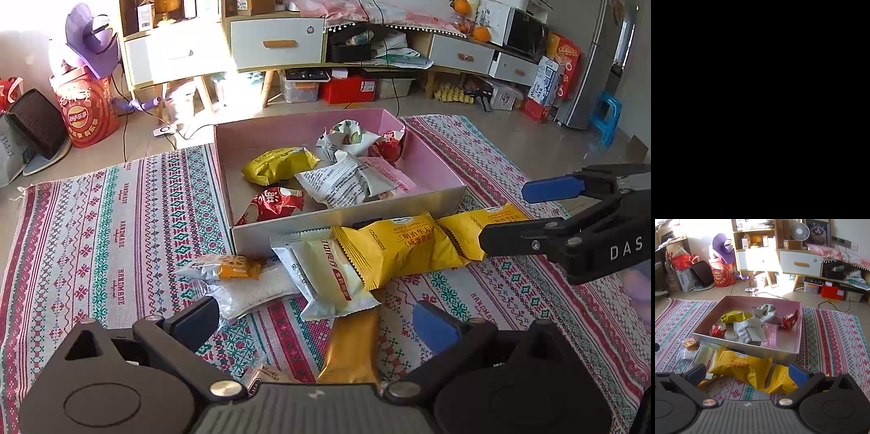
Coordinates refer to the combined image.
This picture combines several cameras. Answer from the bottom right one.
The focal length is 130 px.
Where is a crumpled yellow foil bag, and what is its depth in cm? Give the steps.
Position in the image: (735, 317)
Opposite edges: (720, 318), (751, 314)
Size in the image = sqrt((751 - 720)^2 + (318 - 314)^2) = 31 px
True size ≈ 9.0 cm
Depth = focal length * true size / size in the image = 130 * 9.0 / 31 = 37.7 cm
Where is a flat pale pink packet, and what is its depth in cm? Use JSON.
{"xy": [770, 337], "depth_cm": 28.7}
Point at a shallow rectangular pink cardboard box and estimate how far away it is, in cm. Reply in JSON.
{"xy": [799, 327], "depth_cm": 29.2}
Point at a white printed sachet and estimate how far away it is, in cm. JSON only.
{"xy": [748, 329], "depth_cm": 28.7}
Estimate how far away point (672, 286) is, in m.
1.56
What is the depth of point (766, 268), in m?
1.06
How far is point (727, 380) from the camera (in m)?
0.25
